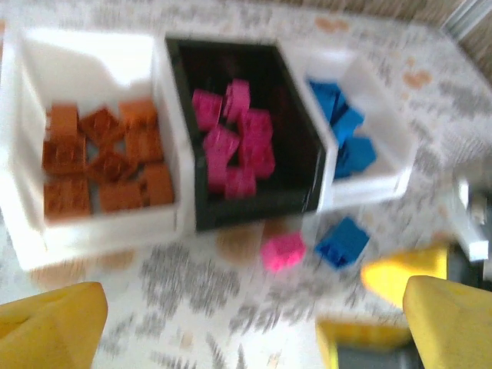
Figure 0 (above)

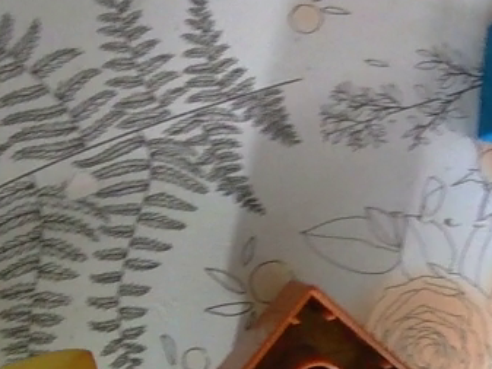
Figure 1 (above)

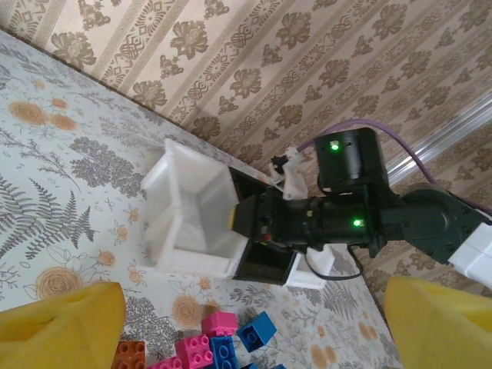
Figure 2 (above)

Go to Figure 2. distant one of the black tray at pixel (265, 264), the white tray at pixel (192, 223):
the white tray
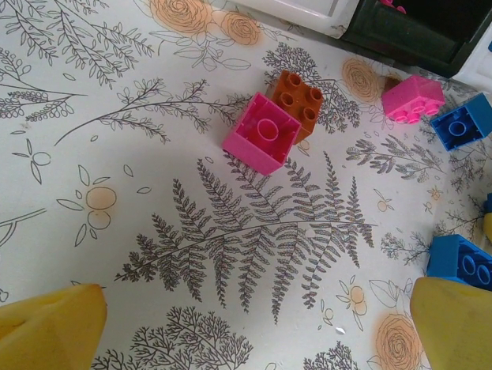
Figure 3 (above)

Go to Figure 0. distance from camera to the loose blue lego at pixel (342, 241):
11in
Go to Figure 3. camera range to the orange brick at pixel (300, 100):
7in
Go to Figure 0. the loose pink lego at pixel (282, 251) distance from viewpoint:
10in
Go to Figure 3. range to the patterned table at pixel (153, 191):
6in
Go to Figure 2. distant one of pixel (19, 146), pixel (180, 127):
pixel (180, 127)
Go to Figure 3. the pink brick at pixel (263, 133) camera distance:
7in
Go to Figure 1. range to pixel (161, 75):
5in
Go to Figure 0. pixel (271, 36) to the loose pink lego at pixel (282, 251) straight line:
14in
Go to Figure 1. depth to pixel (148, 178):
5in
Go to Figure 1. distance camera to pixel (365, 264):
6in
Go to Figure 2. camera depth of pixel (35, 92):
16in
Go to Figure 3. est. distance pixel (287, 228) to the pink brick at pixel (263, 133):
2in
